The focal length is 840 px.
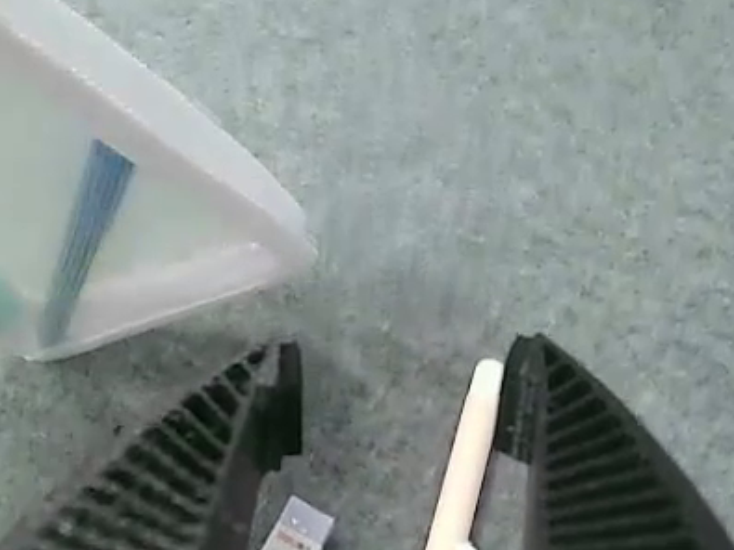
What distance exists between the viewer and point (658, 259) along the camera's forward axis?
0.981 feet

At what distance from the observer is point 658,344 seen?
11.17 inches

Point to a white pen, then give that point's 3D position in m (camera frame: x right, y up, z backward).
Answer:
(452, 489), at (0.026, -0.065, -0.260)

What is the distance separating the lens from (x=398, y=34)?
1.156ft

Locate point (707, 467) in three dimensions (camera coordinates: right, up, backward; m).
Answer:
(0.105, -0.059, -0.265)

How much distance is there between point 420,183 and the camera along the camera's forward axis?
1.039 ft

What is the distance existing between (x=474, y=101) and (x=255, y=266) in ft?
0.52

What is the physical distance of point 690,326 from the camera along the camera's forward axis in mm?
287

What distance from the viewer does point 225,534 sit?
0.10 meters

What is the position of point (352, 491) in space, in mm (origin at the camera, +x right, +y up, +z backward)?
(-5, -67, -265)

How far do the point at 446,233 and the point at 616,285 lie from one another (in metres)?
0.06

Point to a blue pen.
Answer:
(88, 220)

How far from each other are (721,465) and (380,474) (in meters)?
0.10

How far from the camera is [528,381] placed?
0.393 ft

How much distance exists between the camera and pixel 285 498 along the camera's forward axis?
0.26m

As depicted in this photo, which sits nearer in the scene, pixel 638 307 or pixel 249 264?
pixel 249 264

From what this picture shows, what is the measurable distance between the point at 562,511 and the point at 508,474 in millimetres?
175

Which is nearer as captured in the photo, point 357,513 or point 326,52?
point 357,513
